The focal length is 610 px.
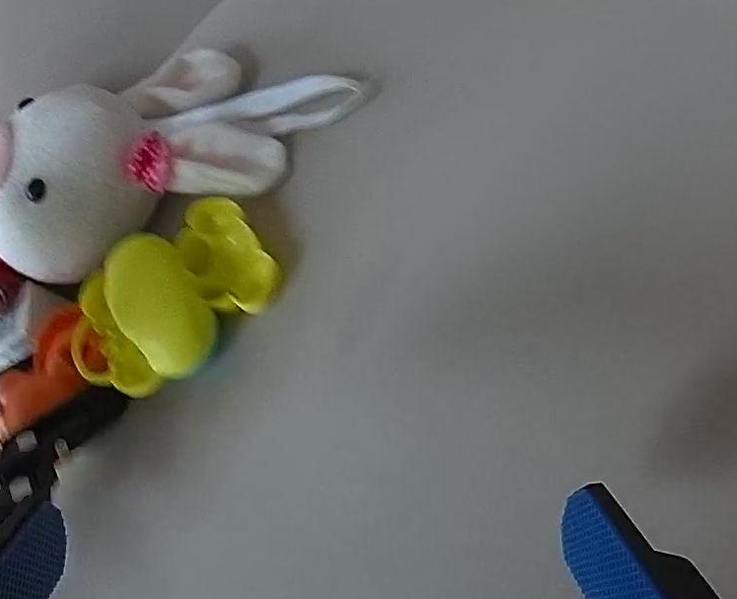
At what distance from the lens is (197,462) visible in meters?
0.20

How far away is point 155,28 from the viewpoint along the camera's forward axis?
31.7 centimetres

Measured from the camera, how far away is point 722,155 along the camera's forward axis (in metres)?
0.16

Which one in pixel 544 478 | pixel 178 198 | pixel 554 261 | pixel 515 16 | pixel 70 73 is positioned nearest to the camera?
pixel 544 478

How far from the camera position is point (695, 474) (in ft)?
0.43

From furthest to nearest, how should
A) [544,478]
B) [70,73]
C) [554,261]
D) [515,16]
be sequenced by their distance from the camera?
[70,73] → [515,16] → [554,261] → [544,478]

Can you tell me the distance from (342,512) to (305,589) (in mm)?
26

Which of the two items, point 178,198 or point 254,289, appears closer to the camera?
point 254,289

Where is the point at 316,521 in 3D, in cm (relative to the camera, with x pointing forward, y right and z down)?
(17.2, -1.5, 6.6)

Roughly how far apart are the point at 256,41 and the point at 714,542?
0.967 ft

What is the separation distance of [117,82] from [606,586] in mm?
347

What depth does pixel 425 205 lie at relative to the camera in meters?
0.20

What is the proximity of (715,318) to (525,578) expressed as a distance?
0.277ft

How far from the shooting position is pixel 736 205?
152 mm

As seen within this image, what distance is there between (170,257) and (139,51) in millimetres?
182

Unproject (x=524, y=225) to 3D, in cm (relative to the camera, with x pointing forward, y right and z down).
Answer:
(18.1, 4.8, -2.3)

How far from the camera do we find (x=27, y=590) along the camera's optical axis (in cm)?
8.2

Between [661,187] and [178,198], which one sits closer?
[661,187]

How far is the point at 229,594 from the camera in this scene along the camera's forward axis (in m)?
0.17

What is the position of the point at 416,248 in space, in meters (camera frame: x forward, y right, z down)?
(0.196, 0.016, -0.017)

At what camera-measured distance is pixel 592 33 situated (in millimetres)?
199

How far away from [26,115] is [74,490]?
165 millimetres
